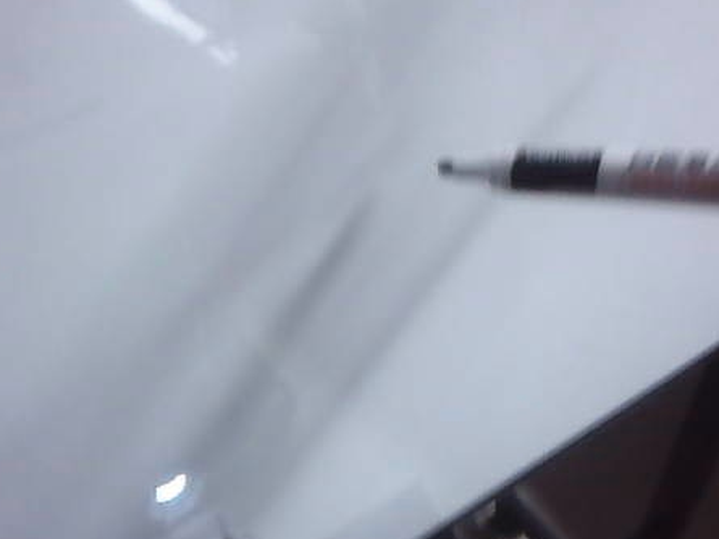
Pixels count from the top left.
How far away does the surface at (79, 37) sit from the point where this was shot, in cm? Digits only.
20.0
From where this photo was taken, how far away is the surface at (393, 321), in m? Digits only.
0.342
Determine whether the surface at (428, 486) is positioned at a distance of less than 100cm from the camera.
Yes
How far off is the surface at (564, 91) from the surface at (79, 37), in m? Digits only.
0.207
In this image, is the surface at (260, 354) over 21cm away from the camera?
Yes
